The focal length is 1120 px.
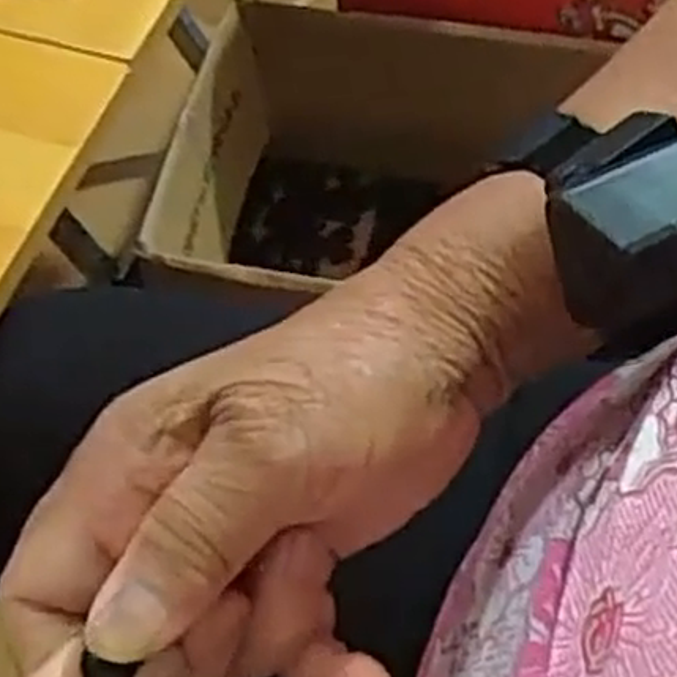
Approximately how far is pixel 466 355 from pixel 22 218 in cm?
23.8

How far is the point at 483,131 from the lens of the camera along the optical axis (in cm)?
104.3

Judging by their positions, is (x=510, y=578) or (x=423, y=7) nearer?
(x=510, y=578)

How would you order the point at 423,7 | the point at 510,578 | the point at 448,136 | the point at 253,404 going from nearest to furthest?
the point at 253,404, the point at 510,578, the point at 423,7, the point at 448,136

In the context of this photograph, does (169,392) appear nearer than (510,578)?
Yes

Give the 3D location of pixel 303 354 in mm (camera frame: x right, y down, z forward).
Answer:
(-8, 3, 250)

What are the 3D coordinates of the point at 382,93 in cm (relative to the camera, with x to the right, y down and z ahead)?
(4.0, -22.0, 99.9)

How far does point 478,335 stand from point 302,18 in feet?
2.374

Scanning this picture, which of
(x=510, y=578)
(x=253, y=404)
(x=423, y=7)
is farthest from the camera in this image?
(x=423, y=7)

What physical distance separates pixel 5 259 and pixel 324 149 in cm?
65.3

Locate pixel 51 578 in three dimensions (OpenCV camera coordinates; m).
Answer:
(-0.066, 0.055, 0.257)

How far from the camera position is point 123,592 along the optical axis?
0.783 ft

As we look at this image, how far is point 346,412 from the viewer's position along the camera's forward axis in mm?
245

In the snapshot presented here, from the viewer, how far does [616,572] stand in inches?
9.07

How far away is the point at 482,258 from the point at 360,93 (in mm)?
755

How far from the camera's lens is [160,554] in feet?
0.790

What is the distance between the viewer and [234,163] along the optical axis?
3.365ft

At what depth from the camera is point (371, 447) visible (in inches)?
9.72

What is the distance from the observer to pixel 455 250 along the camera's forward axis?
0.273 metres

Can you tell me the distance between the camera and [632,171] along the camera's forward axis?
0.819 ft

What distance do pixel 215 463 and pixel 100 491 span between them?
0.103 ft

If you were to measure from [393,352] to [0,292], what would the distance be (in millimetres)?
222

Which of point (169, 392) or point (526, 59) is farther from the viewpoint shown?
point (526, 59)
